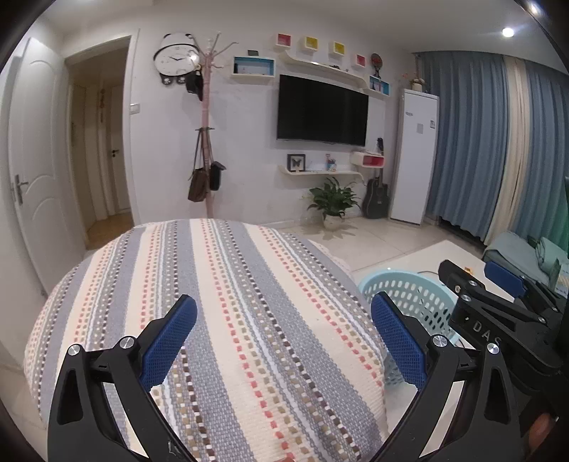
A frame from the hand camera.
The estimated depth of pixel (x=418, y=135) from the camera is 6.8 feet.
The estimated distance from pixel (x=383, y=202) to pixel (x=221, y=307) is 9.1 feet.
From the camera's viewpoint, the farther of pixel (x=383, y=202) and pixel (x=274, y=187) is pixel (x=383, y=202).
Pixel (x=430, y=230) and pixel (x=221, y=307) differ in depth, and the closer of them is pixel (x=221, y=307).
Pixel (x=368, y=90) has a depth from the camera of 6.6 feet.
